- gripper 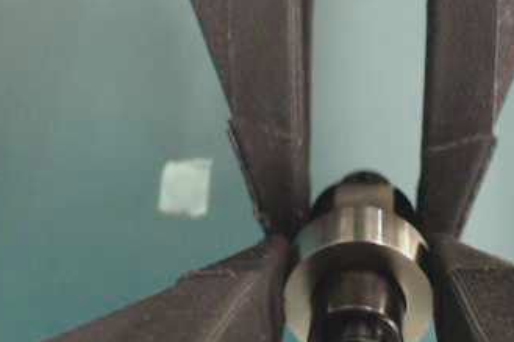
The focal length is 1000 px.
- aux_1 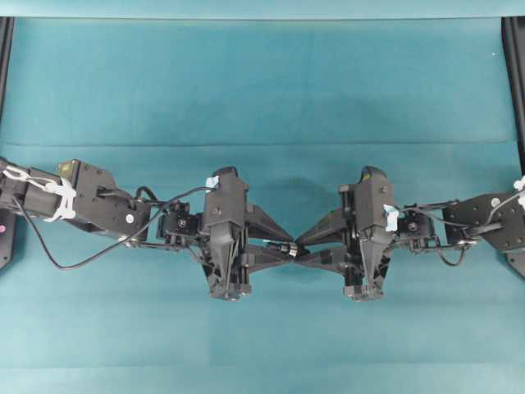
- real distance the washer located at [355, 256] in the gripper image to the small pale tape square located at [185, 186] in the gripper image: 6.6 cm.
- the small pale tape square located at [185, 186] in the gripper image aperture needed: 1.0 cm.
